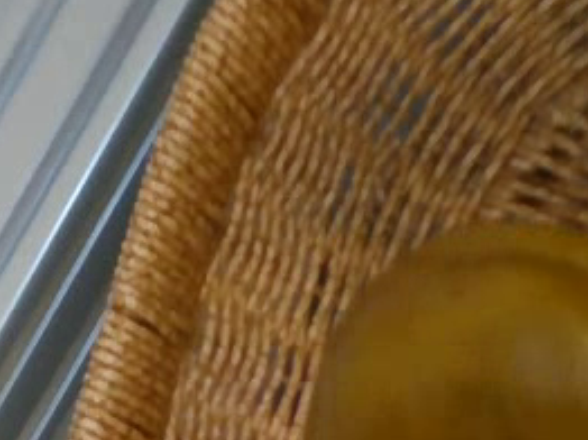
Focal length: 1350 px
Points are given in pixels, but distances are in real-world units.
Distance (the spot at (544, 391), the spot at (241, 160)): 0.132 meters
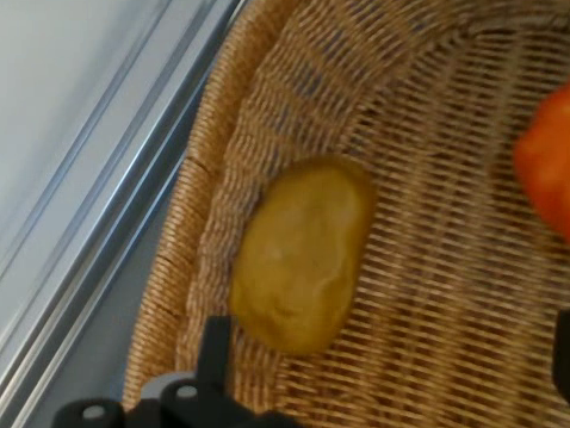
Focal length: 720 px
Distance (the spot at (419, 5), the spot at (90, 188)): 0.225 meters
